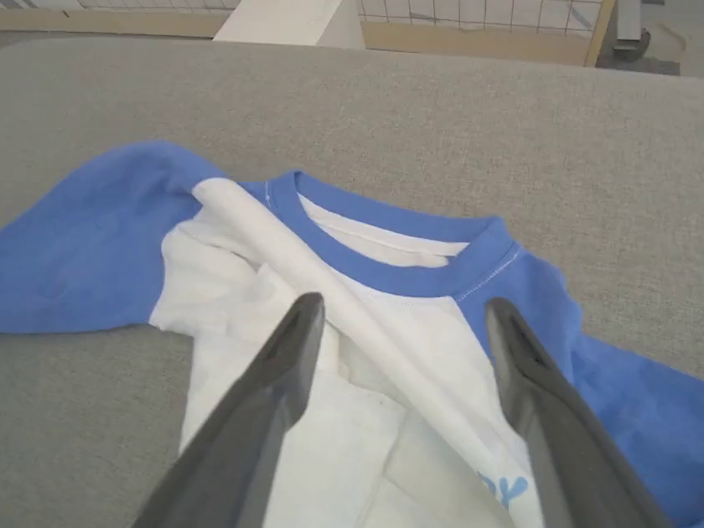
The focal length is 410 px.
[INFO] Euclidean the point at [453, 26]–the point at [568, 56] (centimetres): 22
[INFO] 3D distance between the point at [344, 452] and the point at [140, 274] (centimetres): 16
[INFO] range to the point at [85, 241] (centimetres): 27
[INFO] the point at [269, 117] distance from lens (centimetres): 30
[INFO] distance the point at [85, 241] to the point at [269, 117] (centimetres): 15
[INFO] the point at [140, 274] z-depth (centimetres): 25
